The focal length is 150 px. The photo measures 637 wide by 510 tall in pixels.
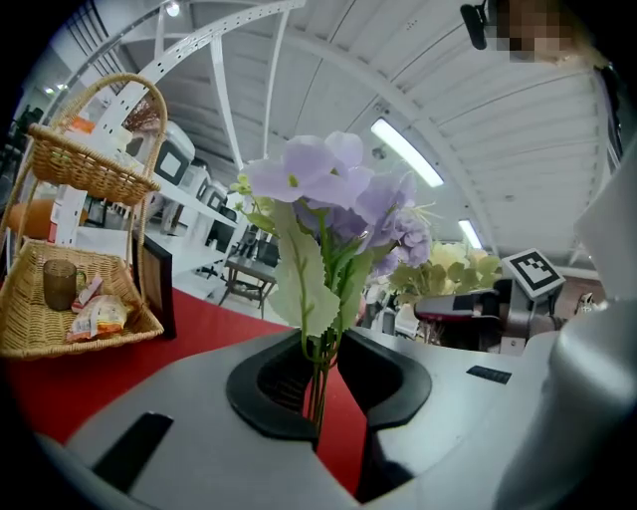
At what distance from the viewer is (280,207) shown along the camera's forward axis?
86 mm

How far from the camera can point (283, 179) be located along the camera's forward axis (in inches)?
3.09

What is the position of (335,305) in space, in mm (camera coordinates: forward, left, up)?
(86, -8, -30)

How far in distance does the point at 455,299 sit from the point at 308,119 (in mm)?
2746

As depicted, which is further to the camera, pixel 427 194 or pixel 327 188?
pixel 427 194

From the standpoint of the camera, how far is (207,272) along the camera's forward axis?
7.062 ft

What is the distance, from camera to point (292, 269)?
8.8cm

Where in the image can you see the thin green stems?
[318, 383]

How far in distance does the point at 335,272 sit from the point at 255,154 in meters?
2.02

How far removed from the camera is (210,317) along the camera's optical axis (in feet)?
0.96

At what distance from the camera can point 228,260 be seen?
4.593 feet

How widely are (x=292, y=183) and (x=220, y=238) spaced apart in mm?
2613

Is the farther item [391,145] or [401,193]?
[391,145]

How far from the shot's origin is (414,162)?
151.6 cm

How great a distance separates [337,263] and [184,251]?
1.60m

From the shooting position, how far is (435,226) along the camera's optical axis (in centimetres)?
327.2

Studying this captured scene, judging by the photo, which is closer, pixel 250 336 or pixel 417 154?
pixel 250 336

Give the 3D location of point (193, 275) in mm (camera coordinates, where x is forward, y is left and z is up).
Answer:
(1681, 1752, -281)
